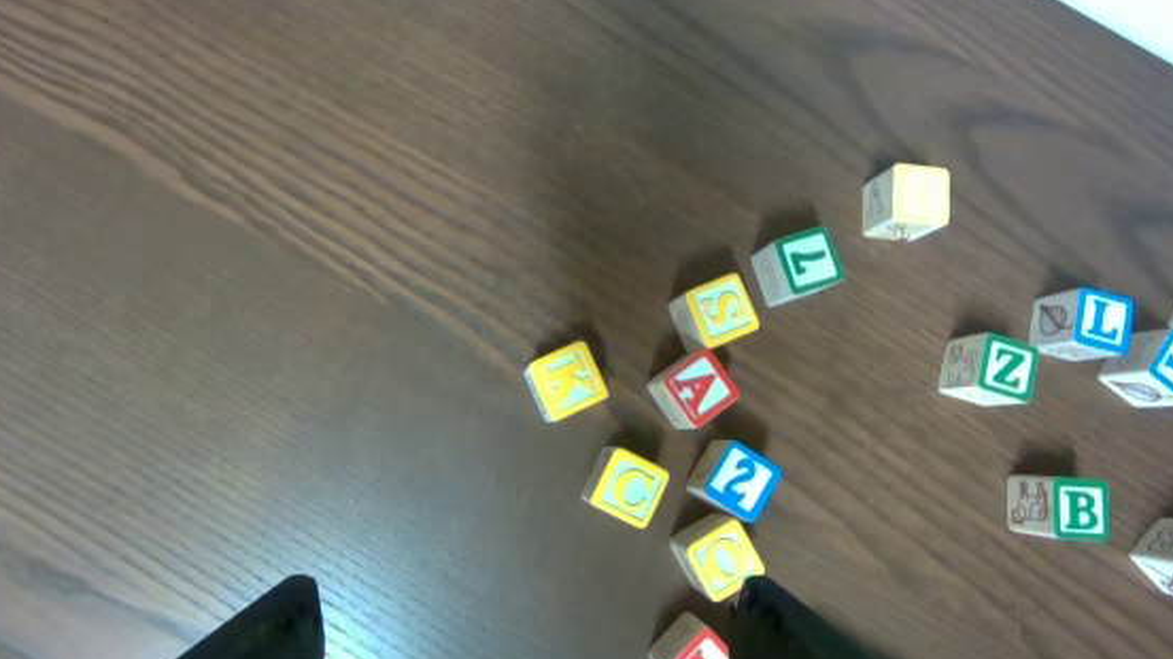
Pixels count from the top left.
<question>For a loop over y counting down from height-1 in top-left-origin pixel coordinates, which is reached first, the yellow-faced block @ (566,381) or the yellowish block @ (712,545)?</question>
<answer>The yellowish block</answer>
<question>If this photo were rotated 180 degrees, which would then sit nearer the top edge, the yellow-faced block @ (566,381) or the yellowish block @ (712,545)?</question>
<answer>The yellowish block</answer>
